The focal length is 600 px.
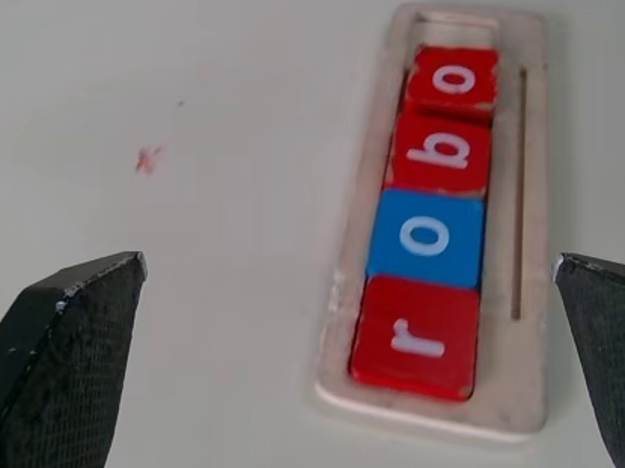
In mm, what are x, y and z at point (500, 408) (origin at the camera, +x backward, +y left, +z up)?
(-150, -47, -44)

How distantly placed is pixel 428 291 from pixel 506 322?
23 millimetres

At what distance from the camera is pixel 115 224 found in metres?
0.188

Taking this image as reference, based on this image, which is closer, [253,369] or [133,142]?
[253,369]

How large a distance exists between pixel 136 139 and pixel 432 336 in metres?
0.123

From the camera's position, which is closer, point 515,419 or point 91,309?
point 91,309

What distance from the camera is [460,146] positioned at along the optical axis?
192 millimetres

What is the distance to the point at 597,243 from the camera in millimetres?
178

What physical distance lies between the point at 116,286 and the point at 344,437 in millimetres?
86

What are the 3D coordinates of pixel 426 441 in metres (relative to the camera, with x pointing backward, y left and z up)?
(-0.150, -0.029, -0.052)

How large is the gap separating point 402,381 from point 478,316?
1.15 inches

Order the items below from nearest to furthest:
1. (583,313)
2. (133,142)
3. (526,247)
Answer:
(583,313), (526,247), (133,142)

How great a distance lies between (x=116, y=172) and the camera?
0.658 ft

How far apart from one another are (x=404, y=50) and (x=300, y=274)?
10.2 centimetres

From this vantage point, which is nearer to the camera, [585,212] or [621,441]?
[621,441]

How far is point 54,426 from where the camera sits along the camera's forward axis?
0.218 ft

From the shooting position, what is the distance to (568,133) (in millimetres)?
202

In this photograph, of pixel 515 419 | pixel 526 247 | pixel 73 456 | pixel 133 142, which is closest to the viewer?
pixel 73 456

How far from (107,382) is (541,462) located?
0.361ft

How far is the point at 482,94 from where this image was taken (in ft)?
0.668

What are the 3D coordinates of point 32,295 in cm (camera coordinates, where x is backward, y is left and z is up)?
(-7.3, 3.5, -0.8)

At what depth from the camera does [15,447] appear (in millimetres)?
59

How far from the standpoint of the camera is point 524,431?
0.481 feet
